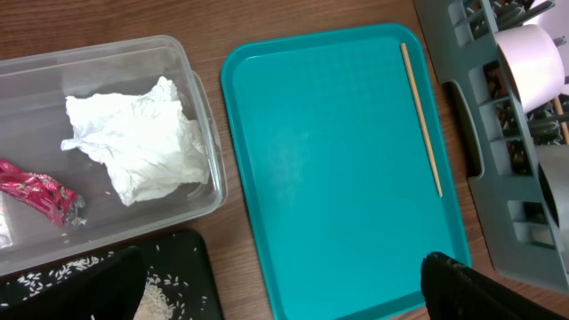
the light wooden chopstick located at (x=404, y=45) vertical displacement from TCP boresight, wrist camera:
up: 3.7 cm
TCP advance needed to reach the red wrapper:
20.5 cm
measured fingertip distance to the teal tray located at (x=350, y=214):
33.6 cm
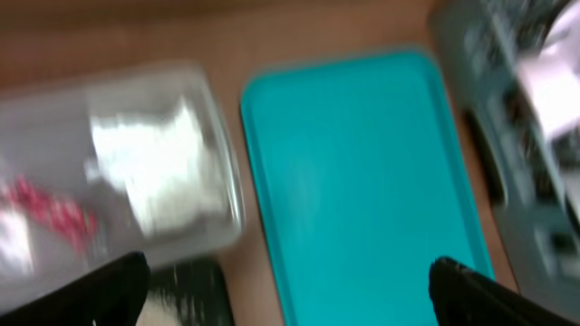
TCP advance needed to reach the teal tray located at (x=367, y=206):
28.0 cm
